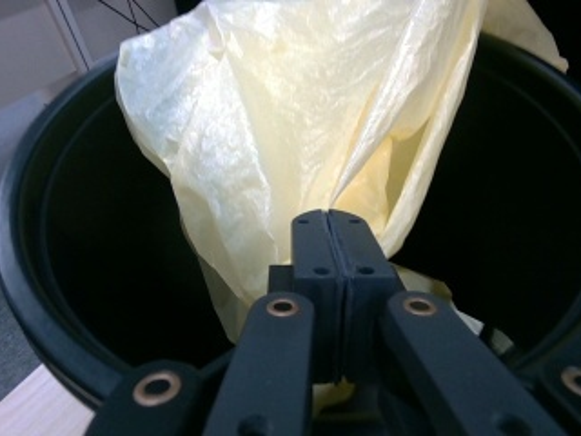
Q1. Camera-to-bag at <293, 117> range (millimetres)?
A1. 178 millimeters, roughly.

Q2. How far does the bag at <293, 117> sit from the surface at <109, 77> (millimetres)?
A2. 103 millimeters

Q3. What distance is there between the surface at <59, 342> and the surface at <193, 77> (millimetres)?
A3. My estimate is 136 millimeters.

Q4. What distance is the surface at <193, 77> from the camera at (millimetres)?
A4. That's 196 millimeters.

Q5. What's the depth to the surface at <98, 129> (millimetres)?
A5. Roughly 201 millimeters.

